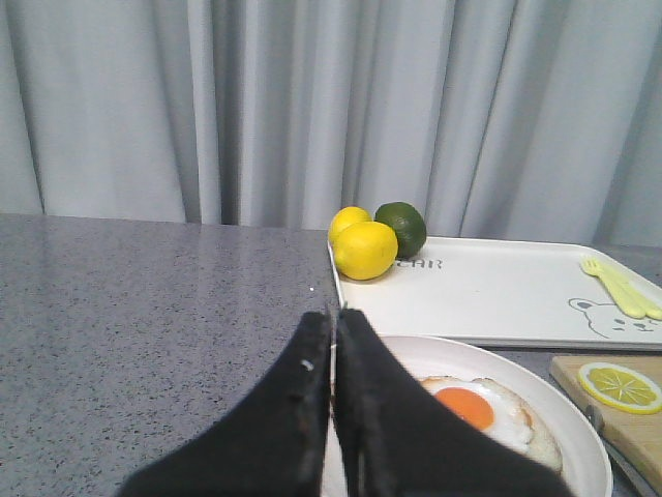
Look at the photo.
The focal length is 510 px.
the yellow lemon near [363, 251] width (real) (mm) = 73
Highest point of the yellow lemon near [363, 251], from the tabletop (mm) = 59
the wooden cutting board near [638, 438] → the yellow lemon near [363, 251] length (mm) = 292
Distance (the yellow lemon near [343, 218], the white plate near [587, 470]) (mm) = 378
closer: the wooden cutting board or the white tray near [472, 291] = wooden cutting board
